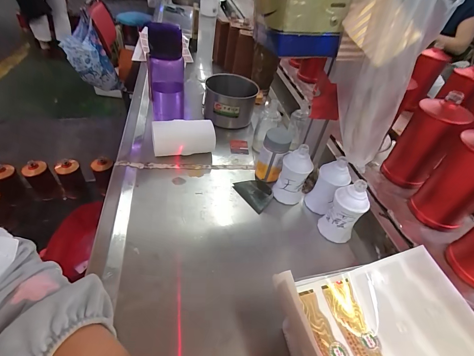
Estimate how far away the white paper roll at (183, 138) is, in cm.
57.5
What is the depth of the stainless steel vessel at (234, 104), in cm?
70.0
